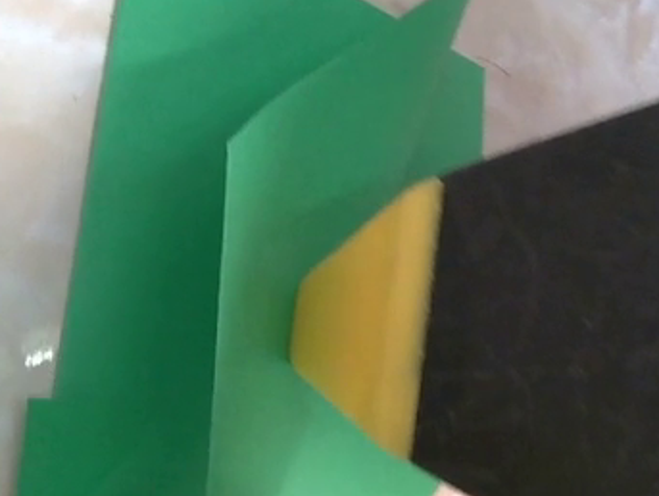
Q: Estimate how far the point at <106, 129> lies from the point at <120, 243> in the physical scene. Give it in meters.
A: As the crow flies, the point at <120, 243> to the point at <106, 129> is 0.019 m.
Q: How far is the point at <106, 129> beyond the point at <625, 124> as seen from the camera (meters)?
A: Compared with the point at <625, 124>, the point at <106, 129> is farther from the lens by 0.054 m.
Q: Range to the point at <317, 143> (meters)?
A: In camera coordinates, the point at <317, 143> has a depth of 0.150 m.
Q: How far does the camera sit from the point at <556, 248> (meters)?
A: From where the picture was taken, the point at <556, 248> is about 0.080 m away.
